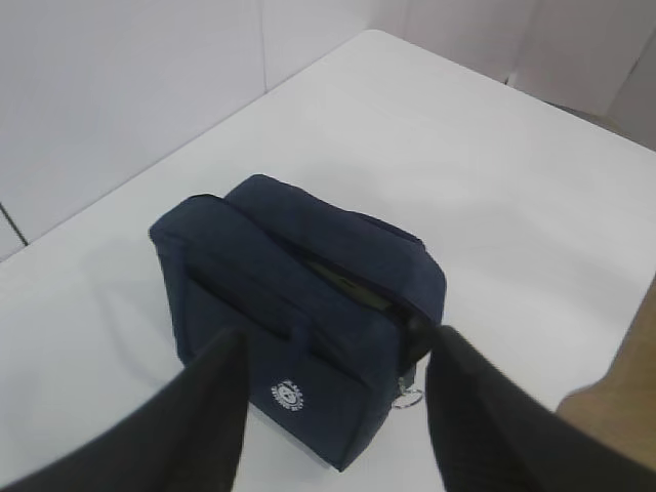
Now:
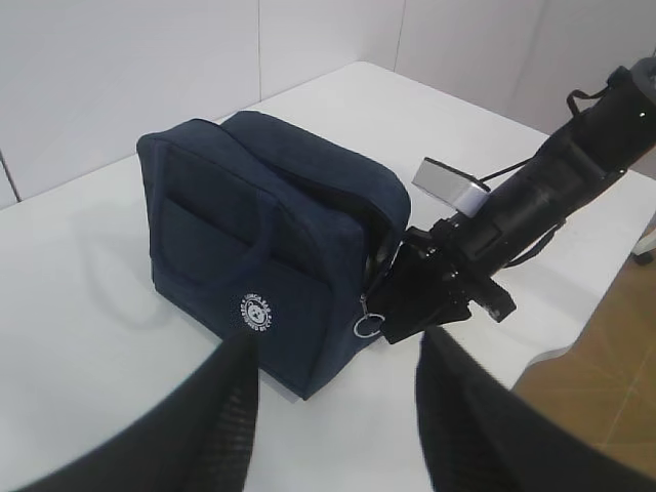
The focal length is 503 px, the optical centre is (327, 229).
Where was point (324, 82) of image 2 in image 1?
[331, 61]
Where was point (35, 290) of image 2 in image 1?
[56, 354]
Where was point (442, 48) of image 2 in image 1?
out of view
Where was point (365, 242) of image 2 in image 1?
[400, 336]
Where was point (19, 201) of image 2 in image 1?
[26, 245]
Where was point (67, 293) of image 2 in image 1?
[89, 356]
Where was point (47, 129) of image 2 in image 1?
[44, 169]
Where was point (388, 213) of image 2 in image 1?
[424, 308]
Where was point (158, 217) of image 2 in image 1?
[177, 301]
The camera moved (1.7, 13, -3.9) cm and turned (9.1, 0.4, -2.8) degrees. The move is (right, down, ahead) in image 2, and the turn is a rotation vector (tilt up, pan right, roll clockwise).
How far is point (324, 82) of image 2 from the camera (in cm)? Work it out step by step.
Match in image 1: (331, 61)
Lens distortion: small
With the camera's turn undone = (331, 61) rotated by (-9.1, -0.4, 2.8) degrees = (333, 146)
Shift in y = 146 - 82 = 64 px
Pixels from centre = 146 - 229 = -83 px
Depth = (focal length * move down - pixels from centre * move ahead) / shift = (503 * 13 - (-83) * (-3.9)) / 64 = (6539 - 323.7) / 64 = 6215.3 / 64 = 97.1 cm
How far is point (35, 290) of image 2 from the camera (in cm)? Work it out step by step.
Match in image 1: (56, 354)
Lens distortion: small
With the camera's turn undone = (56, 354) rotated by (-9.1, -0.4, 2.8) degrees = (29, 429)
Shift in y = 429 - 290 = 139 px
Pixels from centre = 429 - 229 = 200 px
Depth = (focal length * move down - pixels from centre * move ahead) / shift = (503 * 13 - 200 * (-3.9)) / 139 = (6539 - (-780)) / 139 = 7319 / 139 = 52.7 cm
